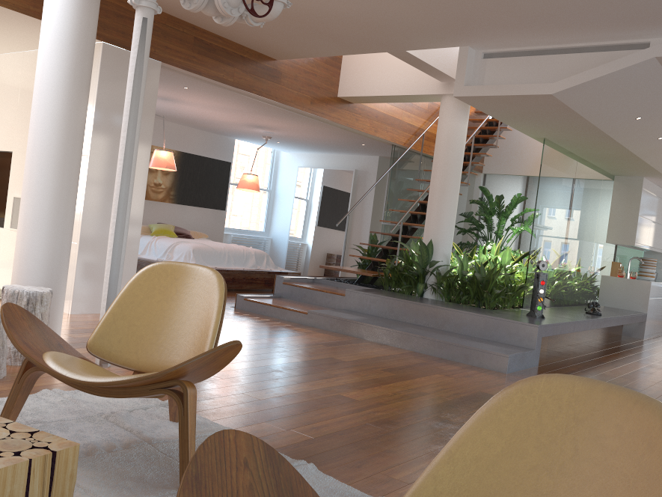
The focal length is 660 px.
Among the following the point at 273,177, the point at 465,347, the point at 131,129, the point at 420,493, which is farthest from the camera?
the point at 273,177

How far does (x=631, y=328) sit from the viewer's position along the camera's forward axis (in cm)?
934

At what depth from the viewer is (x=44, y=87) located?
4.11 m

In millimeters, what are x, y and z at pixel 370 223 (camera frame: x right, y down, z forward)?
(689, -436, 11518)

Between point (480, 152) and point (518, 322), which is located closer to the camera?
point (518, 322)

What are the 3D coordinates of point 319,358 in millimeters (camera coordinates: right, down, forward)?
(-84, 825, 4966)

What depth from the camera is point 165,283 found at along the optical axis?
2.94 meters

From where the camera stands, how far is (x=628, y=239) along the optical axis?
9424 millimetres

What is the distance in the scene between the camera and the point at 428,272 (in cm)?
708

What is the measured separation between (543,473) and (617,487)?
0.15m

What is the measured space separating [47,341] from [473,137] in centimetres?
746

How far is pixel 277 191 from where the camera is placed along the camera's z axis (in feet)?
42.2

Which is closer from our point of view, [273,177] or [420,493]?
[420,493]

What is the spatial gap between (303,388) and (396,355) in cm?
166

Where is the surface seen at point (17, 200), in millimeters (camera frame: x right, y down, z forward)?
(-2902, -440, 6161)

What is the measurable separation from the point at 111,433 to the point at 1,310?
2.30ft

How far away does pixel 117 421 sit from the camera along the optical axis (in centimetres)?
290

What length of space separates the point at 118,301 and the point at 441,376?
276 centimetres

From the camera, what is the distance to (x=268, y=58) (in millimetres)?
7004

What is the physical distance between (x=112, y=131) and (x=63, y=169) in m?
1.56

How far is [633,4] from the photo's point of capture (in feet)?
14.4

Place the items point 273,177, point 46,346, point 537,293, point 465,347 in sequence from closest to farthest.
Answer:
point 46,346, point 465,347, point 537,293, point 273,177

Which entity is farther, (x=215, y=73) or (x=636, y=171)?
(x=636, y=171)
